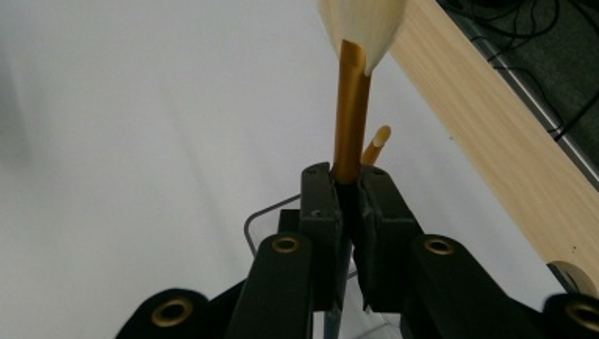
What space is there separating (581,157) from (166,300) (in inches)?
63.14

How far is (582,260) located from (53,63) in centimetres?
49.6

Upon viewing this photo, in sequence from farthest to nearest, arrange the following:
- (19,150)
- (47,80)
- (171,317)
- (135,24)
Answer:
(135,24) → (47,80) → (19,150) → (171,317)

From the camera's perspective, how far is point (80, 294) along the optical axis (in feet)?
0.79

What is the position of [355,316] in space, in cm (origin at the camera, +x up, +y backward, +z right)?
(-10.3, -23.7, 4.0)

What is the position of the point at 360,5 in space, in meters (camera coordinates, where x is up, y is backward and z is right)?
(0.039, -0.080, 0.015)

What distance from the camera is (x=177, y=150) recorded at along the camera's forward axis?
28.1 cm

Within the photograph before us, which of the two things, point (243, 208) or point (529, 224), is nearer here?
point (243, 208)

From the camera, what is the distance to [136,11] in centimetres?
33.3

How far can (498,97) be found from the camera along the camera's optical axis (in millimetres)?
335

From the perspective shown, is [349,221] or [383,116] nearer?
[349,221]

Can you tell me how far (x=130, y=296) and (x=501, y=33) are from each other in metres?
1.70

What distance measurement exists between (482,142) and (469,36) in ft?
4.44

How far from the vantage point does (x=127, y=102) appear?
297mm

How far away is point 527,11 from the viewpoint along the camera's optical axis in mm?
1478

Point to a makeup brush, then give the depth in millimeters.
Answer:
[352, 110], 89 millimeters

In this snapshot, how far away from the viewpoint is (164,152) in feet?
0.92

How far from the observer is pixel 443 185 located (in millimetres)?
275
